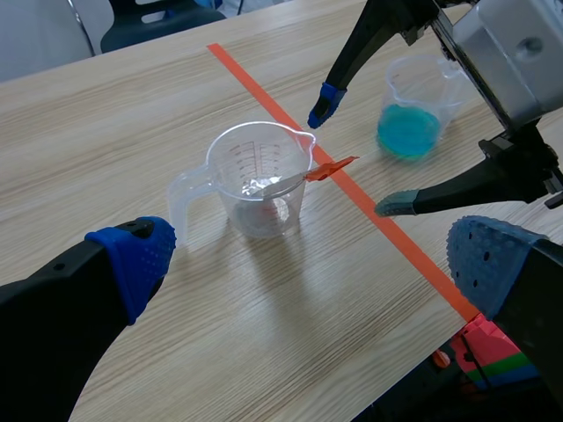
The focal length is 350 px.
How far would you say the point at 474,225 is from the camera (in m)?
0.096

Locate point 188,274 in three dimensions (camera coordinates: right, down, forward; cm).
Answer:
(-9.3, 5.6, 33.6)

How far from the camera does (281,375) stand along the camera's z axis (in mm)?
289

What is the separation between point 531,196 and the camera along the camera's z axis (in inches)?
6.84

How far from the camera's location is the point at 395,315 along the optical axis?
321mm

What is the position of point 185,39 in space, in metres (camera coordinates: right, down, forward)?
(-0.165, -0.297, 0.571)

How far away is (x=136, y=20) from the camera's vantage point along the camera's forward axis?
1169 mm

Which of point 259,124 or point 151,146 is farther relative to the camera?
point 151,146

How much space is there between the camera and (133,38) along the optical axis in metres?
1.120

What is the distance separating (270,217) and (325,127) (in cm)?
19.8

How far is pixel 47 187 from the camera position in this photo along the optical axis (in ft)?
1.273

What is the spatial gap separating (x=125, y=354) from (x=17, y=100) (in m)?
0.401

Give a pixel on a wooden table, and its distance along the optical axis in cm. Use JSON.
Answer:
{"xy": [221, 344], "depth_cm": 30.1}

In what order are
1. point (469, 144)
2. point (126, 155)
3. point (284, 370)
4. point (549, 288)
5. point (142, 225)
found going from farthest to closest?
point (469, 144) → point (126, 155) → point (284, 370) → point (142, 225) → point (549, 288)

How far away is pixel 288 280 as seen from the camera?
1.105 feet

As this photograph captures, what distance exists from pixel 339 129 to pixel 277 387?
320 millimetres

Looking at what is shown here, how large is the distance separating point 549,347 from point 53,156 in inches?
19.24

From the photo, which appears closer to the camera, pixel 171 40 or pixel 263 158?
pixel 263 158
